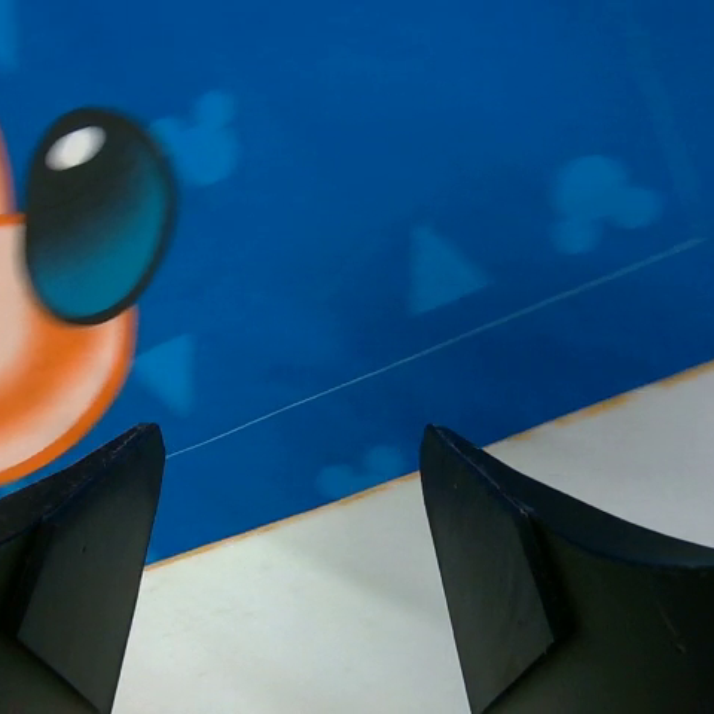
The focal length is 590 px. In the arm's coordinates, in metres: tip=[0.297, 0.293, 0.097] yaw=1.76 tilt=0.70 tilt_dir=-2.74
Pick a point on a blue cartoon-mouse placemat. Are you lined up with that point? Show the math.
Blue cartoon-mouse placemat: at (308, 231)
Going straight down, the gripper lands at: (330, 369)
Error right in the picture ≈ -0.008 m
Error up in the picture ≈ 0.053 m
Picture right, in the arm's axes = (cos(yaw), sin(yaw)) = (cos(1.76), sin(1.76)) = (-0.188, 0.982)
Picture up, in the arm's axes = (-sin(yaw), cos(yaw)) = (-0.982, -0.188)
Move = error right × picture right + error up × picture up = -0.008 × (-0.188, 0.982) + 0.053 × (-0.982, -0.188) = (-0.051, -0.018) m
Target = tip + move = (0.297, 0.293) + (-0.051, -0.018) = (0.246, 0.275) m
Length of the move = √((-0.051)² + (-0.018)²) = 0.054 m
Lined up (within 0.02 m)? 0.054 ≥ 0.02, so no
